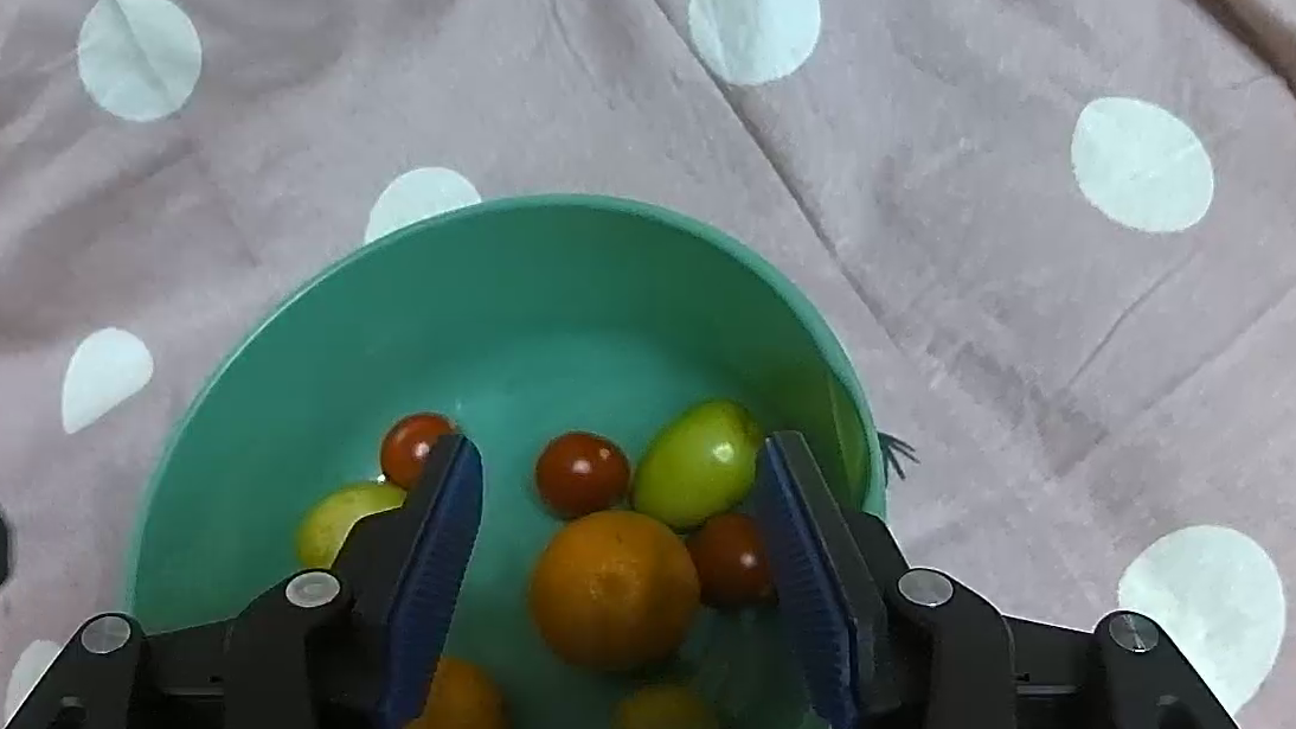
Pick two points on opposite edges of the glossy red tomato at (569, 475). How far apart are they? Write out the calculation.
Real span ~ 3.0 cm
Endpoints: (536, 485), (627, 458)
Span in pixels = sqrt((627 - 536)**2 + (485 - 458)**2) = 95 px
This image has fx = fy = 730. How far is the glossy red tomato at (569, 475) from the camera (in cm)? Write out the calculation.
Distance = focal length * real span / span in pixels = 730 * 3.0 / 95 = 23.1 cm
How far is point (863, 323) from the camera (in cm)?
27.5
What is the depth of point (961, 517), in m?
0.21
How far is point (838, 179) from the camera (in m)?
0.31
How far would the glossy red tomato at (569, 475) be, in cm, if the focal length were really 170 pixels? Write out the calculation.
Distance = focal length * real span / span in pixels = 170 * 3.0 / 95 = 5.4 cm
